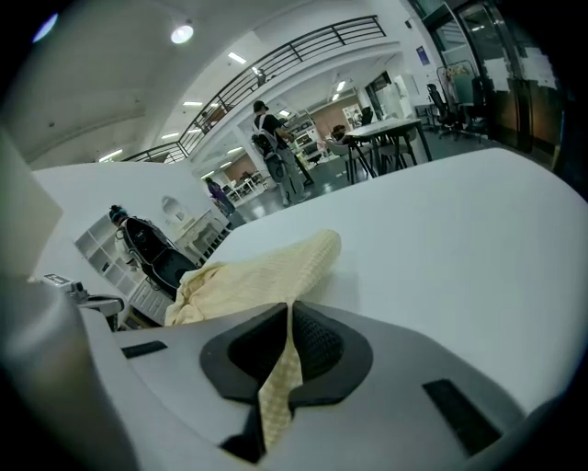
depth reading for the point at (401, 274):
0.14 metres
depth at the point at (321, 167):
3.86 metres
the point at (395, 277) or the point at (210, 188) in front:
The point at (395, 277)
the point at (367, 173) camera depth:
2.10 metres
